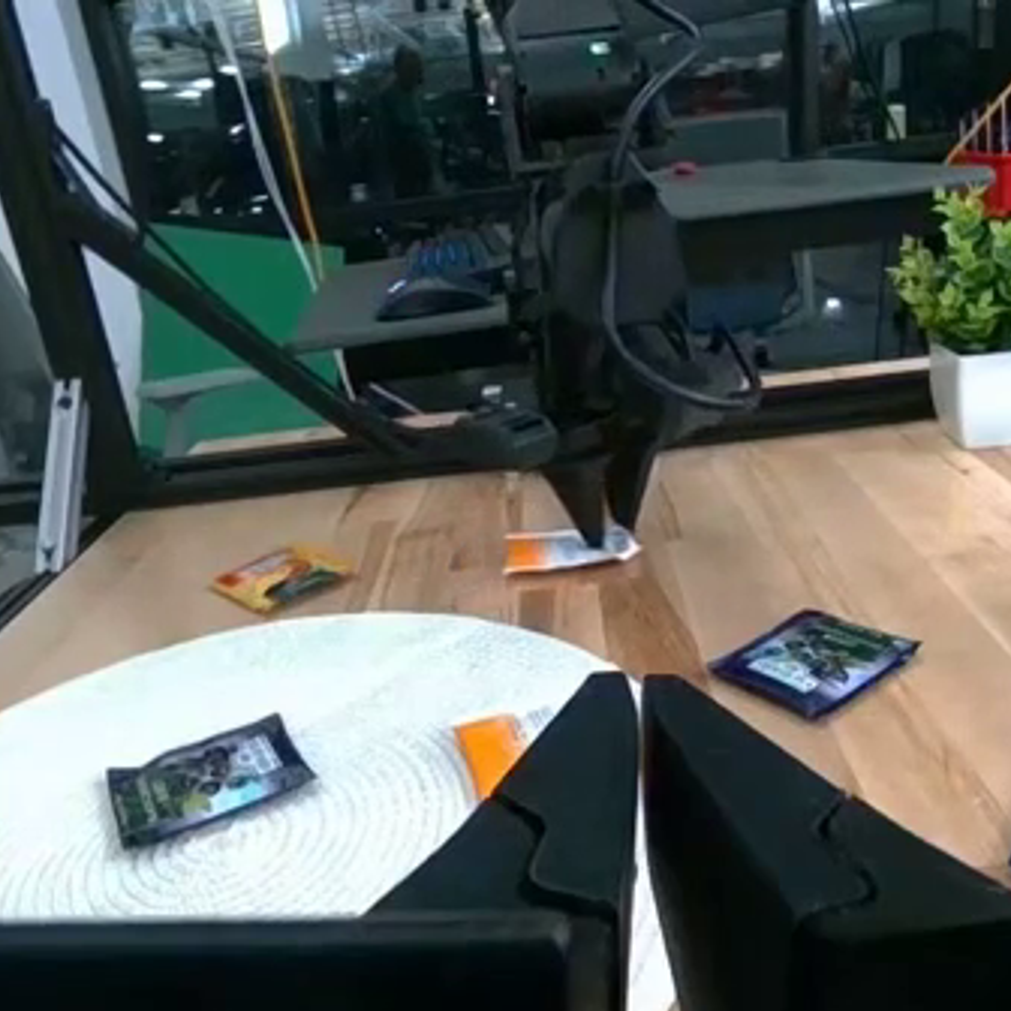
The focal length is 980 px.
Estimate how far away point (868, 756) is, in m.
0.38
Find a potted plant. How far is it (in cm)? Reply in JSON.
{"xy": [991, 290], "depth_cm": 62.4}
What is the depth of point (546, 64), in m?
0.47
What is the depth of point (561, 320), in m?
0.46
